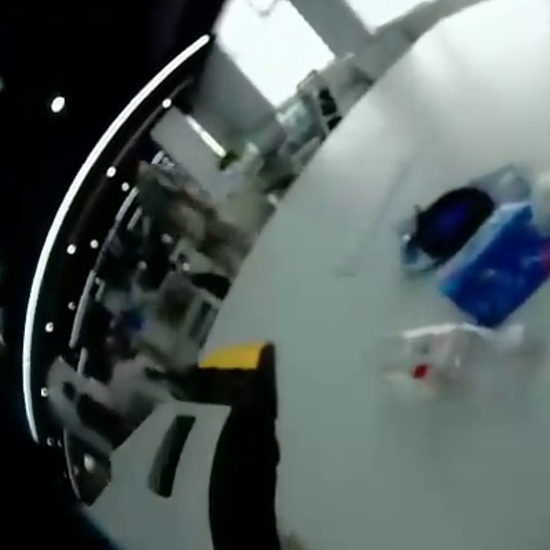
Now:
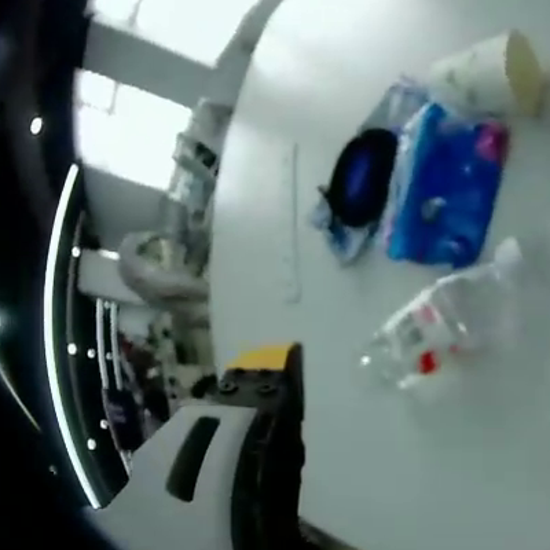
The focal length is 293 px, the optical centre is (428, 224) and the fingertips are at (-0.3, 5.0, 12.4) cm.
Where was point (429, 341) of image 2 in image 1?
[431, 359]
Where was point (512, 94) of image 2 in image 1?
out of view
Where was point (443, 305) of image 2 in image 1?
[454, 342]
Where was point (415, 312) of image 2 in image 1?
[433, 335]
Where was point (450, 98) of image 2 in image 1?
[540, 209]
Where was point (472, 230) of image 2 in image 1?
[503, 305]
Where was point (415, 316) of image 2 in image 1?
[432, 338]
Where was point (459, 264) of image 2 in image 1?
[481, 323]
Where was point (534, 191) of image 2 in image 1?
out of view
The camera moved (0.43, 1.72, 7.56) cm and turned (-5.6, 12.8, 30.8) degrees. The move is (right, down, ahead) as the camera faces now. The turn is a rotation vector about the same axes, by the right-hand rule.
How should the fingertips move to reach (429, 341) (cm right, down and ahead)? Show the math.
Match in image 1: (431, 359)
Lens distortion: too large to triangulate
Estimated depth ~ 18.4 cm
Right of the camera ~ 0.1 cm
Down from the camera ~ 7.8 cm
Offset = (right, down, depth) - fingertips = (0.1, 7.8, 18.4) - (-0.3, 5.0, 12.4) = (0.4, 2.8, 6.0) cm
Between the fingers? no
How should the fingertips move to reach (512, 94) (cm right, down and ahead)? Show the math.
Match in image 1: out of view, so can't triangulate
Estimated depth ~ 19.0 cm
Right of the camera ~ 6.0 cm
Down from the camera ~ -9.4 cm
Offset = (right, down, depth) - fingertips = (6.0, -9.4, 19.0) - (-0.3, 5.0, 12.4) = (6.3, -14.4, 6.6) cm
Between the fingers? no
